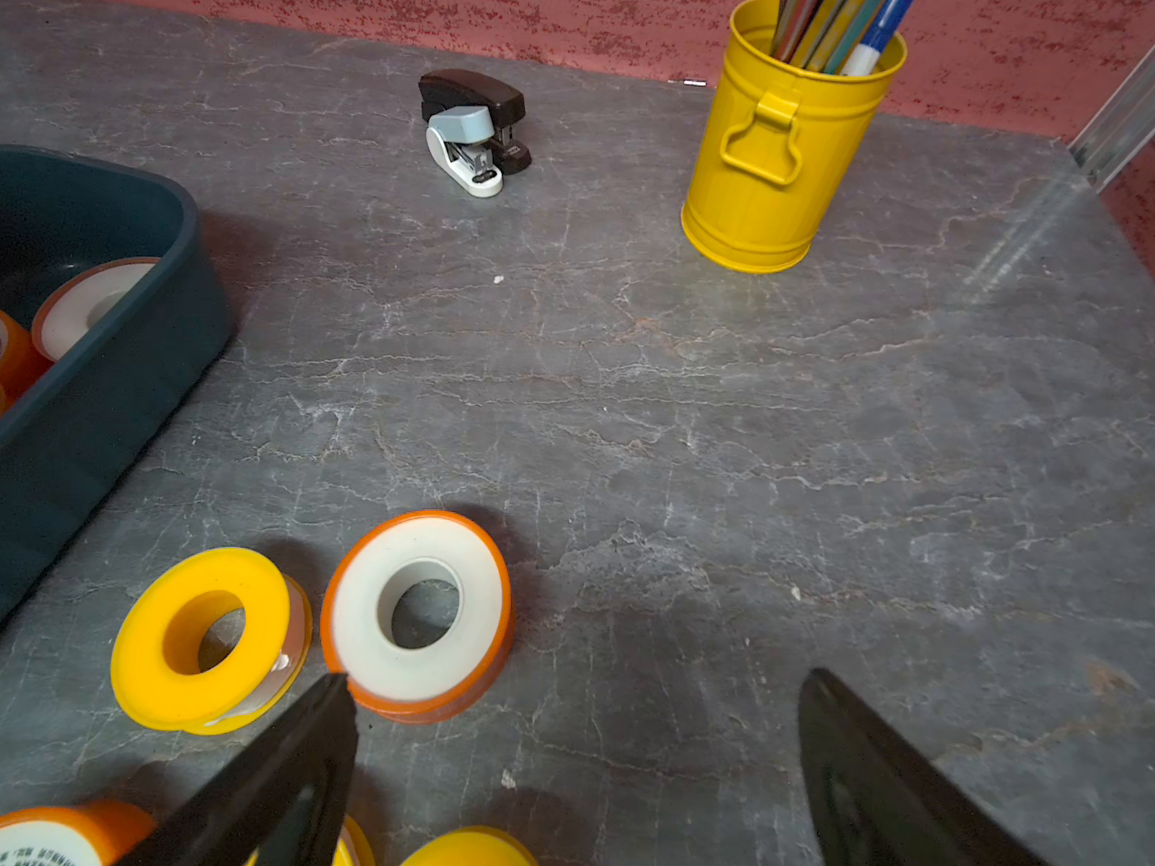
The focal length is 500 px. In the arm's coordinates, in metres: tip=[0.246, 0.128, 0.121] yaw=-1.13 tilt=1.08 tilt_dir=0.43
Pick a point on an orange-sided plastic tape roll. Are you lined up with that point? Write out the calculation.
Orange-sided plastic tape roll: pixel (423, 684)
Where the gripper would land, going straight down: (565, 749)
Gap right in the picture ~ -0.050 m
Gap up in the picture ~ 0.016 m
Picture right, in the arm's axes = (cos(yaw), sin(yaw)) = (cos(-1.13), sin(-1.13)) = (0.427, -0.904)
Picture up, in the arm's axes = (-sin(yaw), cos(yaw)) = (0.904, 0.427)
Move = gap right * picture right + gap up * picture up = -0.050 * (0.427, -0.904) + 0.016 * (0.904, 0.427) = (-0.007, 0.052) m
New position = tip + move = (0.246, 0.128) + (-0.007, 0.052) = (0.239, 0.180) m
Length of the move = sqrt((-0.007)**2 + 0.052**2) = 0.052 m
Lined up (within 0.02 m)? 0.052 >= 0.02, so no
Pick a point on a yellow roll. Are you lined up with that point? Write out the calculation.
Yellow roll: pixel (167, 694)
Where the gripper would land, going straight down: (565, 749)
Gap right in the picture ~ -0.136 m
Gap up in the picture ~ 0.012 m
Picture right, in the arm's axes = (cos(yaw), sin(yaw)) = (cos(-1.13), sin(-1.13)) = (0.427, -0.904)
Picture up, in the arm's axes = (-sin(yaw), cos(yaw)) = (0.904, 0.427)
Move = gap right * picture right + gap up * picture up = -0.136 * (0.427, -0.904) + 0.012 * (0.904, 0.427) = (-0.047, 0.128) m
New position = tip + move = (0.246, 0.128) + (-0.047, 0.128) = (0.199, 0.256) m
Length of the move = sqrt((-0.047)**2 + 0.128**2) = 0.136 m
Lined up (within 0.02 m)? 0.136 >= 0.02, so no
